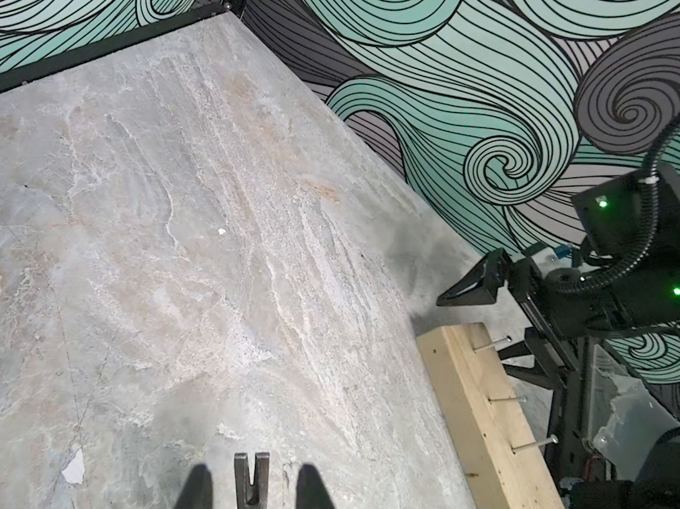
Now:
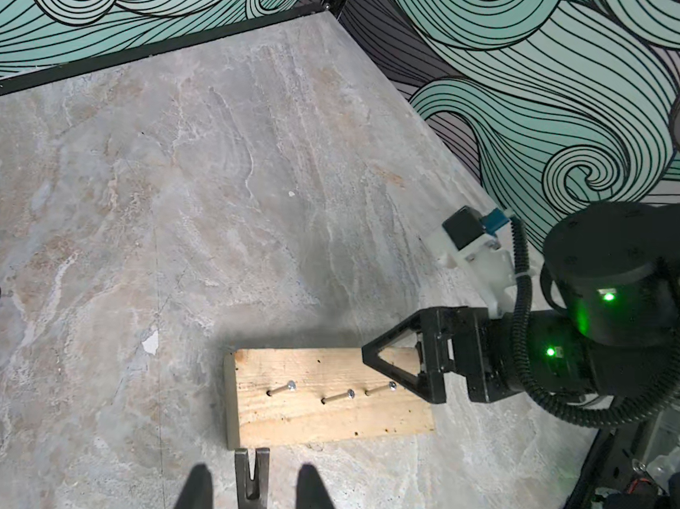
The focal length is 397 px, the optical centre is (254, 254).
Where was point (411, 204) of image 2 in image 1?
[348, 218]
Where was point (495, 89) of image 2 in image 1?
[410, 86]
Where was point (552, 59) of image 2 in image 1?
[462, 52]
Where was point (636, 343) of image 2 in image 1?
moved
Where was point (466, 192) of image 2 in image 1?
[396, 195]
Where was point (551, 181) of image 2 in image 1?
[472, 173]
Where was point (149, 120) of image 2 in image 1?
[33, 168]
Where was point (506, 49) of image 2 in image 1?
[417, 44]
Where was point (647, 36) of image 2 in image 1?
[548, 27]
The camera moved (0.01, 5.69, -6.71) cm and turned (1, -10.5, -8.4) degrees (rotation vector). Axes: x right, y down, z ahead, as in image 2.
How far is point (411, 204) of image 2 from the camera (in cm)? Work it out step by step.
In image 1: (348, 218)
Lens distortion: small
Without the rotation = (348, 218) rotated by (-1, 10.5, 8.4) degrees = (433, 243)
Parallax in y = 243 − 204 = 39 px
Pixels from centre = 243 − 254 = -11 px
Depth = (focal length × move down − pixels from centre × move ahead) ÷ parallax = (397 × 5.69 − (-11) × (-6.71)) ÷ 39 = (2258.93 − 73.81) ÷ 39 = 2185.12 ÷ 39 = 56.0 cm
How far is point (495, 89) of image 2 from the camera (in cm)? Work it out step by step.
In image 1: (410, 86)
Lens distortion: small, but non-square pixels can throw off triangulation
Depth ≈ 62.4 cm
